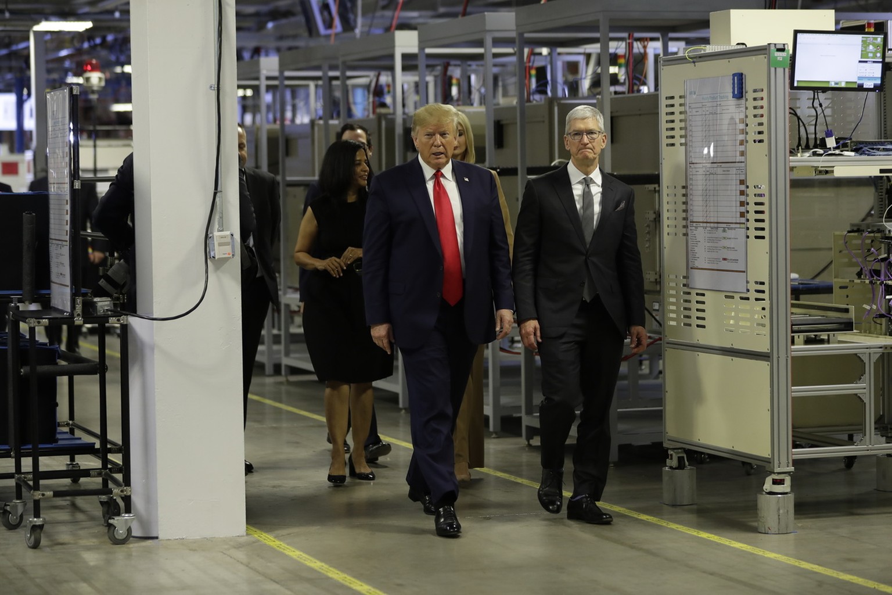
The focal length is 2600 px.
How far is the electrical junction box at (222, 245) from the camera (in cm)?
979.8
